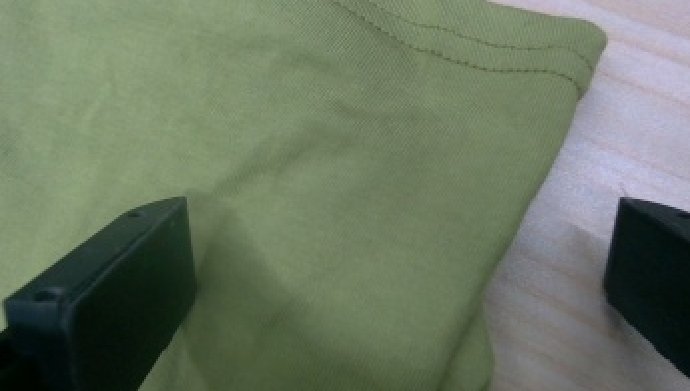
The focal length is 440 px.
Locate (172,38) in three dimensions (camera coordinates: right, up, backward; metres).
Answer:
(-0.042, 0.038, -0.105)

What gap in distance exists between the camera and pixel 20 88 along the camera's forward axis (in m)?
0.113

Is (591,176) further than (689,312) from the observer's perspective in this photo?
Yes

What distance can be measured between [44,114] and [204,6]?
0.161 ft

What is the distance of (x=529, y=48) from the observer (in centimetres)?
9.5

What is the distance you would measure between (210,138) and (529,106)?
71 millimetres

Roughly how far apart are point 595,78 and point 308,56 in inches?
2.87

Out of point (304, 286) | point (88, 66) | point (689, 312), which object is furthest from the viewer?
point (88, 66)

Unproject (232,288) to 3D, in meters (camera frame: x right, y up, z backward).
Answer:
(-0.020, -0.017, -0.080)

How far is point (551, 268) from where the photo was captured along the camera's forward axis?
9.8cm

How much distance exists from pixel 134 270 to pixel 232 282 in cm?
1.9

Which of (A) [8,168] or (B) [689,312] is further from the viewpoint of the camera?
(A) [8,168]

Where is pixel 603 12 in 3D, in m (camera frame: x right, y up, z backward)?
(0.069, 0.049, -0.111)

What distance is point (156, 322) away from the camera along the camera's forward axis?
7.2 cm

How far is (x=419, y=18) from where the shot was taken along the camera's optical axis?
104mm

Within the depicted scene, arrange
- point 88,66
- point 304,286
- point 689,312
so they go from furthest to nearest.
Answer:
1. point 88,66
2. point 304,286
3. point 689,312

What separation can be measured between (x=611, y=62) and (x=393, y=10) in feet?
0.189

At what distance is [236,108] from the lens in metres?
0.100

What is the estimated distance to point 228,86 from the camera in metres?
0.101

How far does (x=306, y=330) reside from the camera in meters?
0.082

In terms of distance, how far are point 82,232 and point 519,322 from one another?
0.340 ft

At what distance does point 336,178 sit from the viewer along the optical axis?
91 mm
